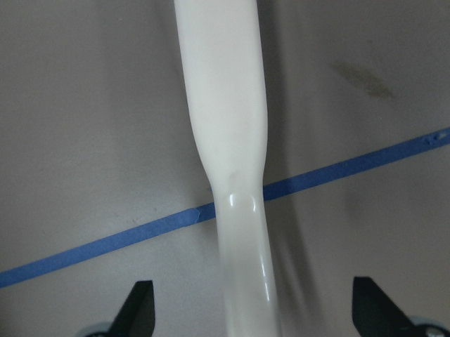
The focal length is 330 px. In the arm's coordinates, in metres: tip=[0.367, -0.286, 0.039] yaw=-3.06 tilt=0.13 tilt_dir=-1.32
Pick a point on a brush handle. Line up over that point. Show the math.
Brush handle: at (219, 38)
Spot straight below the gripper: (250, 286)
Error right in the picture ≈ -0.012 m
Error up in the picture ≈ 0.117 m
Picture right, in the arm's axes = (cos(yaw), sin(yaw)) = (cos(-3.06), sin(-3.06)) = (-0.997, -0.082)
Picture up, in the arm's axes = (-sin(yaw), cos(yaw)) = (0.082, -0.997)
Move = error right · picture right + error up · picture up = -0.012 · (-0.997, -0.082) + 0.117 · (0.082, -0.997) = (0.022, -0.116) m
Goal = tip + move = (0.367, -0.286) + (0.022, -0.116) = (0.389, -0.402) m
Distance to move = √(0.022² + (-0.116)²) = 0.118 m
Already lined up (within 0.02 m)? 0.118 ≥ 0.02, so no
